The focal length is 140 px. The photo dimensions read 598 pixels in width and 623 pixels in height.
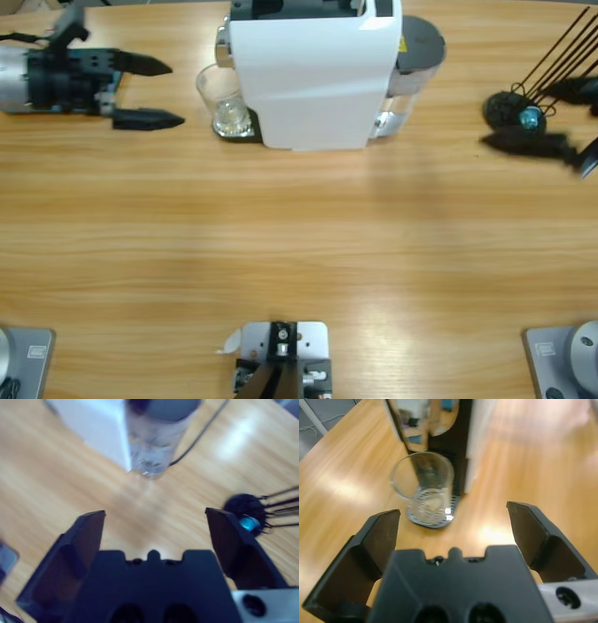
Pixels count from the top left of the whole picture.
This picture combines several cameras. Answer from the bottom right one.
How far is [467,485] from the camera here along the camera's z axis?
0.246 meters

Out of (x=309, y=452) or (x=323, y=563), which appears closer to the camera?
(x=323, y=563)

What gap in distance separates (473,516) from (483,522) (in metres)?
0.024

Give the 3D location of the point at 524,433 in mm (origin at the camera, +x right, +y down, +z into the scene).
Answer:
(186, -221, 352)

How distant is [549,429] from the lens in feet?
1.180

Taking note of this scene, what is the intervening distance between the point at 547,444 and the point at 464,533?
310 millimetres

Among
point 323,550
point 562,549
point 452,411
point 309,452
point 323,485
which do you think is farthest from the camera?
point 309,452

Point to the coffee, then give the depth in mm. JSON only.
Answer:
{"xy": [430, 505], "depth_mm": 176}

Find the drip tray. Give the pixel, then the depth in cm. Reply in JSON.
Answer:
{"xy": [431, 523], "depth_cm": 22.8}

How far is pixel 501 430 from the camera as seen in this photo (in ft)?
1.171

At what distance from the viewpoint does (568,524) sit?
0.256 meters

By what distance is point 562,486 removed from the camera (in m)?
0.289

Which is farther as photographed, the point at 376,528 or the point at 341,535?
the point at 341,535

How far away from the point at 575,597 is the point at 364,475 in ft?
1.209

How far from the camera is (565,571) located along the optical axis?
6.7 cm

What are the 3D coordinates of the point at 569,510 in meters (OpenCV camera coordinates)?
(0.230, -0.019, 0.268)

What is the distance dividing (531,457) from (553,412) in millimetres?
209

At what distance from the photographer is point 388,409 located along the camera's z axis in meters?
0.140

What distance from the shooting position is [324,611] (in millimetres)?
52
